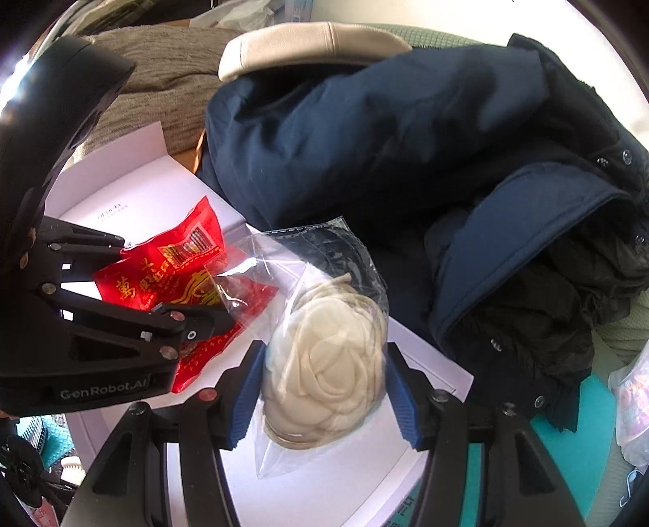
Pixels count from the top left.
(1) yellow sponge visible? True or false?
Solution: false
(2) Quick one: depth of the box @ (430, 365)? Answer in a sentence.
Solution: I'd estimate 14.5 centimeters.
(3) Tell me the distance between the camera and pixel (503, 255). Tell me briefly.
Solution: 9.5 centimeters or so.
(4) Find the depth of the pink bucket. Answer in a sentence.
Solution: I don't see any pink bucket in this image.
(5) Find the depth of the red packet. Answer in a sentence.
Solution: I'd estimate 11.7 centimeters.
